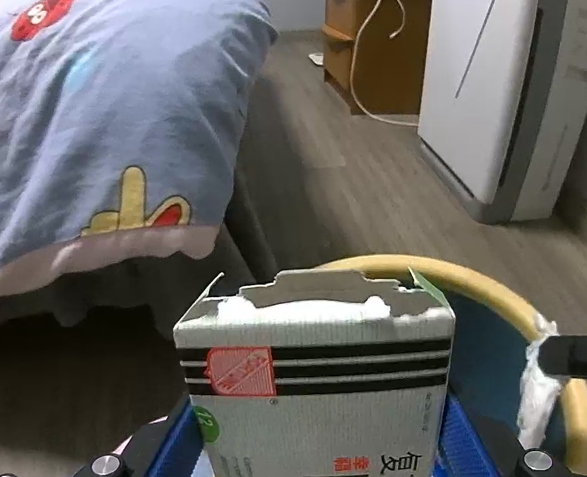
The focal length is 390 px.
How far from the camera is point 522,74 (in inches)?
22.84

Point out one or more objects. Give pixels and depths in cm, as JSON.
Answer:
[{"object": "torn grey medicine box", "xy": [317, 406], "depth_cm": 9.4}, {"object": "bed", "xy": [27, 123], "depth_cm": 25.5}]

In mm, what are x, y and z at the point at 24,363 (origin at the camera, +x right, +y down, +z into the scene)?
(-476, 198, 534)

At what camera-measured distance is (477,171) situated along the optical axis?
77.3 cm

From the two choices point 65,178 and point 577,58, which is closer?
point 65,178

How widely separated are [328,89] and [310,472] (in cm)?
159.4

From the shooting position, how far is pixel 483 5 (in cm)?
61.2

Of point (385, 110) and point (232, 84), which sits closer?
point (232, 84)

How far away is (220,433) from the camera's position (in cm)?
9.8

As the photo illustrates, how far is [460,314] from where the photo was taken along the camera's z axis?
305mm

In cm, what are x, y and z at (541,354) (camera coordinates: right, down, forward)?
(11.7, 5.2, 15.0)

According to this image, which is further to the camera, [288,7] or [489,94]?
[288,7]

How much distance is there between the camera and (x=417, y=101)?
1261 millimetres

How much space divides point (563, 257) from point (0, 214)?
0.946m

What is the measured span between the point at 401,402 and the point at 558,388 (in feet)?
0.369

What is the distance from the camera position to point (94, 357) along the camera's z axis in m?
0.549

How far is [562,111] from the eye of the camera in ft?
2.053

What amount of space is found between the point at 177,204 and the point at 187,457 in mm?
160
